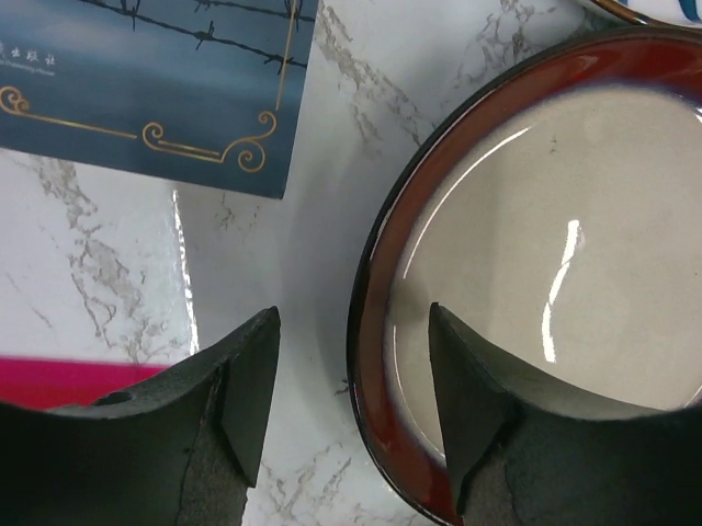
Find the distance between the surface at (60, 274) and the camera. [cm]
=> 13.7 cm
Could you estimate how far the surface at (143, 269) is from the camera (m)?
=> 0.142 m
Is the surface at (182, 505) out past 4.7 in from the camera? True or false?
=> False
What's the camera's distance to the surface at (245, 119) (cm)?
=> 11.5 cm
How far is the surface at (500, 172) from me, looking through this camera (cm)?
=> 14.8 cm
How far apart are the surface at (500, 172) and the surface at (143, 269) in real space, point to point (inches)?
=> 4.9 in
